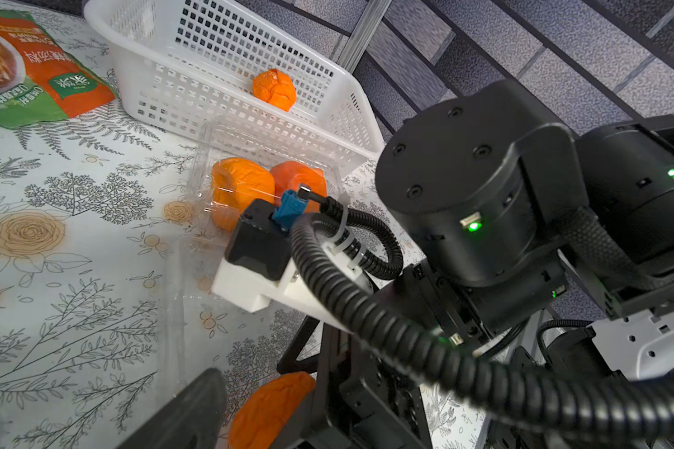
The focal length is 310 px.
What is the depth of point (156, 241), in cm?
28.2
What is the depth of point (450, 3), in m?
0.705
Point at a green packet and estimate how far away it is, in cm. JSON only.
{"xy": [7, 58], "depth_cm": 29.3}
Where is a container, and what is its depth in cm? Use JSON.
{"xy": [191, 47], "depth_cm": 48.7}
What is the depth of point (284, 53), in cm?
54.0
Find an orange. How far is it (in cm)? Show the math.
Pixel: (272, 85)
Edges: (255, 78), (296, 97)
Size in pixels = √((296 − 255)² + (97 − 78)²) = 45 px
True size ≈ 7.2 cm
Depth = focal length × true size / size in pixels = 310 × 7.2 / 45 = 49.6 cm
